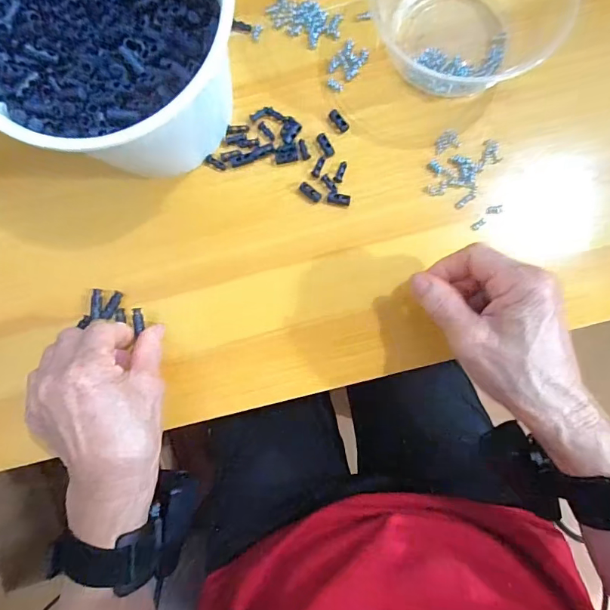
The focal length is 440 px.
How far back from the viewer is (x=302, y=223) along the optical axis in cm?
34.7

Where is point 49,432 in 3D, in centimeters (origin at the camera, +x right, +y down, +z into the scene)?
(-15.8, 7.9, 27.0)

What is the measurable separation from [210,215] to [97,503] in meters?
0.216

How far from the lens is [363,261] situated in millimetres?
342

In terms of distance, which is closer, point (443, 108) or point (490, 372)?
point (490, 372)

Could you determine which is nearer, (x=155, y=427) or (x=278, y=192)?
(x=155, y=427)

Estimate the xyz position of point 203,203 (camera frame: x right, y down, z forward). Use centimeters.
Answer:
(-8.1, -8.1, 35.0)

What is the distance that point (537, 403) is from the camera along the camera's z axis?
0.812 ft

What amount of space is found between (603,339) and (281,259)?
0.609 meters

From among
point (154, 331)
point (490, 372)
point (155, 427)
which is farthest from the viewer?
point (154, 331)

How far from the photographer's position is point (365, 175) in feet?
1.127

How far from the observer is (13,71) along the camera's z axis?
26.5cm

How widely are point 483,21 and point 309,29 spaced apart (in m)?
0.138

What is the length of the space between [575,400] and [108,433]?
0.903 feet

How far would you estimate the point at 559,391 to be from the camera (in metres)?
0.249

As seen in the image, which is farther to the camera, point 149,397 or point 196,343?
point 196,343

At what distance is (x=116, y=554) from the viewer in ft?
0.864

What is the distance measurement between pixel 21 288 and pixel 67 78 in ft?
0.584

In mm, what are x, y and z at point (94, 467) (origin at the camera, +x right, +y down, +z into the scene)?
(-127, 99, 264)

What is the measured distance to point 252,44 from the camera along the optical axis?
0.359 meters

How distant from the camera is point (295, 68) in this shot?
357mm

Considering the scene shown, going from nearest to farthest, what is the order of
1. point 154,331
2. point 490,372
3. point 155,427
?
1. point 490,372
2. point 155,427
3. point 154,331

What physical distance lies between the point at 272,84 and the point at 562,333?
28.3 cm
